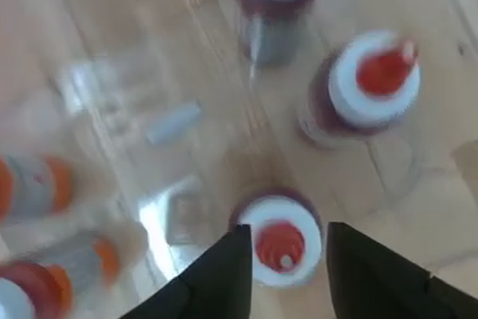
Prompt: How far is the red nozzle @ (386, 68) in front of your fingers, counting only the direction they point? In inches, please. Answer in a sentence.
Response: Along where the gripper points, the separation between its tips and the red nozzle @ (386, 68) is 1.3in.

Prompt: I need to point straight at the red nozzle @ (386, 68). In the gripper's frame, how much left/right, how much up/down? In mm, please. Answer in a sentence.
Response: To center the red nozzle @ (386, 68) on the tool axis, the gripper moves 30mm right and 41mm up.

